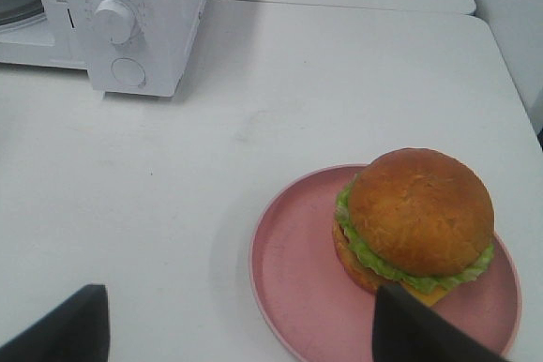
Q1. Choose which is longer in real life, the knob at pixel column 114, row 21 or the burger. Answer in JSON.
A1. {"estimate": "burger"}

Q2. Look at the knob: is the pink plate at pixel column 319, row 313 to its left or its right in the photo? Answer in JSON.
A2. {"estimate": "right"}

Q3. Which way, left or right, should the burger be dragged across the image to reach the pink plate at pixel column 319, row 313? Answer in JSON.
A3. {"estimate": "left"}

